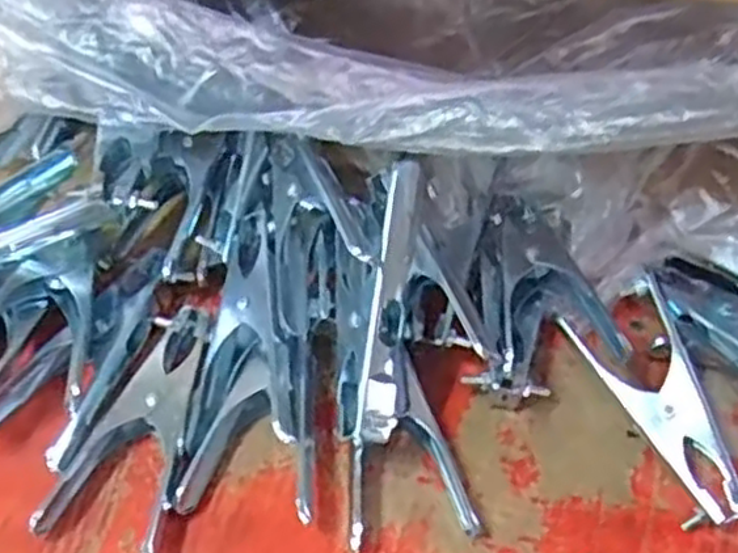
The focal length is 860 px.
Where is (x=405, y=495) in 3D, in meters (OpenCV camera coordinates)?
(0.018, 0.109, 0.420)

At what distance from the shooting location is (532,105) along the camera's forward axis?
1.252 feet

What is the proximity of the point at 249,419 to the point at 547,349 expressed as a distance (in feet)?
0.542

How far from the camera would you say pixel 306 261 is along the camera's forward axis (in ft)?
1.522

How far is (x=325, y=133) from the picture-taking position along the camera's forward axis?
1.336 feet

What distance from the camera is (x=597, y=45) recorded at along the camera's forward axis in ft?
1.409

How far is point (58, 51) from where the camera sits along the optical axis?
44.8 cm

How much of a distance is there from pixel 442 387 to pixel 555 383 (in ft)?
0.197

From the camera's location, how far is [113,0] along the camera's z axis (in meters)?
0.447

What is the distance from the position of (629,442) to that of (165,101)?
0.298 m

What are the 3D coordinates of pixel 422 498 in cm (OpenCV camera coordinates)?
(2.7, 11.0, 42.0)

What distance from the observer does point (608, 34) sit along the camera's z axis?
0.426 meters

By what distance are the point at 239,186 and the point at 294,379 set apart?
5.10 inches

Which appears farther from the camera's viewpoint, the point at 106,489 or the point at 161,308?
the point at 161,308

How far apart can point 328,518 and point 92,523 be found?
4.47 inches

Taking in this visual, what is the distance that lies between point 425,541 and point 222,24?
27.6cm

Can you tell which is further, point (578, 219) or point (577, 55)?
point (578, 219)

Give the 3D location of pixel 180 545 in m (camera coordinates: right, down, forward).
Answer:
(-0.089, 0.128, 0.403)

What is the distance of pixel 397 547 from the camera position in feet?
1.325

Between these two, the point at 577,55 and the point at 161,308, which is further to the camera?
the point at 161,308

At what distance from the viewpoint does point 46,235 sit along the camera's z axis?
0.453 meters
